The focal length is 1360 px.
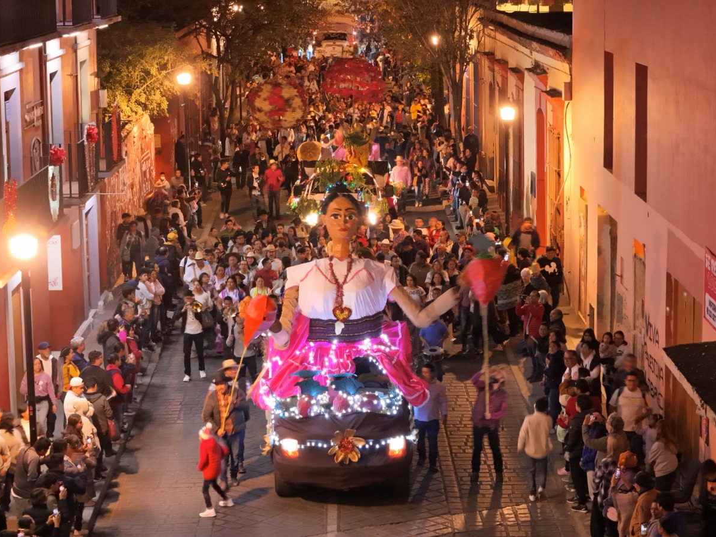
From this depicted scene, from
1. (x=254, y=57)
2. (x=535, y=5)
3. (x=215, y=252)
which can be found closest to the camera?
(x=215, y=252)

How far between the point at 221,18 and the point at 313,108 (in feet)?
18.0

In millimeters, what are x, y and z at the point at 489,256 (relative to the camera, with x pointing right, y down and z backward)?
(1235, -109, -12795)

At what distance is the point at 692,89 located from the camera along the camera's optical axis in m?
17.1

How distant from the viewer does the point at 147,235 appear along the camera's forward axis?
29.1 m

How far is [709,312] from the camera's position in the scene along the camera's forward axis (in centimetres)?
1621

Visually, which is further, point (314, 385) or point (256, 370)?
point (256, 370)

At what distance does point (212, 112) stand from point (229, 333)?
90.3 ft

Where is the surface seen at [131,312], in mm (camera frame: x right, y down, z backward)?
(-3496, 686, -20946)

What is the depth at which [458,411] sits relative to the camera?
20825mm

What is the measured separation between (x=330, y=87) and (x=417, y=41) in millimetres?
11774

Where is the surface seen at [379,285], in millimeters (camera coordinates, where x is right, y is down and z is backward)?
(238, 191, -15279)

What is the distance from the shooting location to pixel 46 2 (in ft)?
71.9

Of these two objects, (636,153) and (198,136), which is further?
(198,136)

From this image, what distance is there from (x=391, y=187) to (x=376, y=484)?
1650 centimetres

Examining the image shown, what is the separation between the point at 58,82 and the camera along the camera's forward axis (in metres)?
25.3

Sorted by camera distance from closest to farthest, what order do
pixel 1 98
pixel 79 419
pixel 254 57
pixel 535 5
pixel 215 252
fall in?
pixel 79 419 < pixel 1 98 < pixel 215 252 < pixel 535 5 < pixel 254 57

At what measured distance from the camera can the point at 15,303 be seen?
20.8 meters

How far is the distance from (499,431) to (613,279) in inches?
178

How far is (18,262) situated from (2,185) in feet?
7.41

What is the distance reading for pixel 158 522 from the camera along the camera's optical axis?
16.4 metres

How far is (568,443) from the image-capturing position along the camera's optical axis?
52.9 ft

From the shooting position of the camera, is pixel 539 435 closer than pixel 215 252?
Yes
